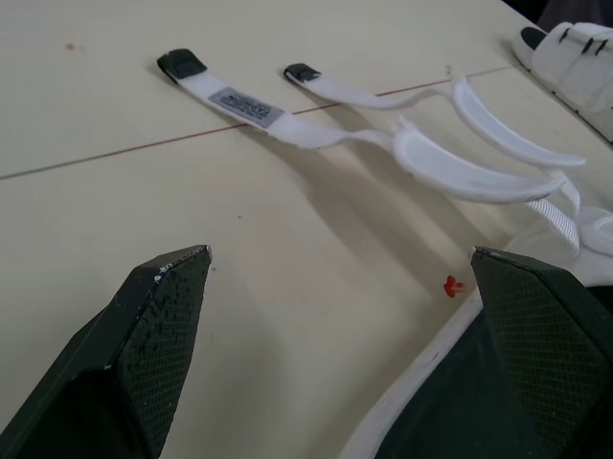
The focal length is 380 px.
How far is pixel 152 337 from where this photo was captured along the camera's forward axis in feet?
0.214

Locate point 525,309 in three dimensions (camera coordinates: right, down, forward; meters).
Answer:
(0.044, 0.016, 0.075)

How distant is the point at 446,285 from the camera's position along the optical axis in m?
0.183

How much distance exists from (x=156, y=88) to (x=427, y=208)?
162mm

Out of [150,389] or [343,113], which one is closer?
[150,389]

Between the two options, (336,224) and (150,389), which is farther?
(336,224)

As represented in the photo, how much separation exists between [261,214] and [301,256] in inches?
1.05

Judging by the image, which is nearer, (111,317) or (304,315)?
(111,317)

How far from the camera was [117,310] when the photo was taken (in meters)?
0.064

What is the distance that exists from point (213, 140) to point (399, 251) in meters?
0.108

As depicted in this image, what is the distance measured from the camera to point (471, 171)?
173 millimetres

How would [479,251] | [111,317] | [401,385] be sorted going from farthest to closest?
[401,385]
[479,251]
[111,317]

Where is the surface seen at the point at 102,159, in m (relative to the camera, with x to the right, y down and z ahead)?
(-0.089, -0.030, 0.161)

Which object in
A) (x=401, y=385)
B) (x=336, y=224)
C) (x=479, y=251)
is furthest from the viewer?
(x=336, y=224)

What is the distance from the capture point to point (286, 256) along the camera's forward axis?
0.531 ft

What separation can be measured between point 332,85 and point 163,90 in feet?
0.367

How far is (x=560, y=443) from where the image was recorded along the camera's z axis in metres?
0.063

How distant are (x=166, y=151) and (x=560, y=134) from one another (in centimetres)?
35.5

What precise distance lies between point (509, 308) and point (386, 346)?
7.4 cm

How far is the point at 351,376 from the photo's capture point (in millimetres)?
135

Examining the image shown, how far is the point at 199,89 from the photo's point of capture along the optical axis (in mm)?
208

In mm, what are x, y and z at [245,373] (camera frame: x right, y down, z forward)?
(-20, 47, 122)

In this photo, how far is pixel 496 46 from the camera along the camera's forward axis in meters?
0.456
